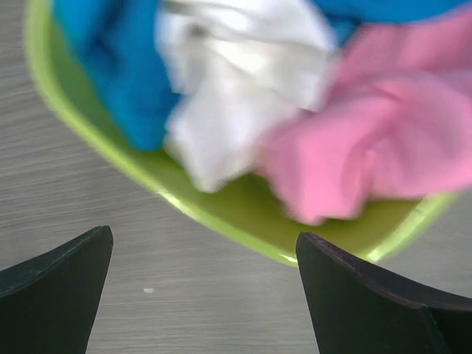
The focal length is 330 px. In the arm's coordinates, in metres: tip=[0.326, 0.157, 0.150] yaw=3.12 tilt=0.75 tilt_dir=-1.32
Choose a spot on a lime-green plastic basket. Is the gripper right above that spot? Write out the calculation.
Lime-green plastic basket: pixel (244, 211)
Going straight down, the gripper lands at: (232, 207)
Gap right in the picture: about 0.007 m
Gap up in the picture: about -0.005 m
Picture right, in the arm's axes = (cos(yaw), sin(yaw)) = (cos(3.12), sin(3.12)) = (-1.000, 0.022)
Picture up, in the arm's axes = (-sin(yaw), cos(yaw)) = (-0.022, -1.000)
Move = gap right * picture right + gap up * picture up = 0.007 * (-1.000, 0.022) + (-0.005) * (-0.022, -1.000) = (-0.007, 0.005) m
New position = tip + move = (0.326, 0.157) + (-0.007, 0.005) = (0.319, 0.162) m
Length of the move = sqrt((-0.007)^2 + 0.005^2) = 0.009 m
Lined up (within 0.02 m)? 0.009 < 0.02, so yes
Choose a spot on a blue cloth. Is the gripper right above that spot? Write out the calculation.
Blue cloth: pixel (110, 33)
Going straight down, the gripper lands at: (232, 207)
Gap right in the picture: about -0.070 m
Gap up in the picture: about 0.109 m
Picture right, in the arm's axes = (cos(yaw), sin(yaw)) = (cos(3.12), sin(3.12)) = (-1.000, 0.022)
Picture up, in the arm's axes = (-sin(yaw), cos(yaw)) = (-0.022, -1.000)
Move = gap right * picture right + gap up * picture up = -0.070 * (-1.000, 0.022) + 0.109 * (-0.022, -1.000) = (0.068, -0.111) m
New position = tip + move = (0.326, 0.157) + (0.068, -0.111) = (0.394, 0.046) m
Length of the move = sqrt(0.068^2 + (-0.111)^2) = 0.130 m
Lined up (within 0.02 m)? 0.130 >= 0.02, so no
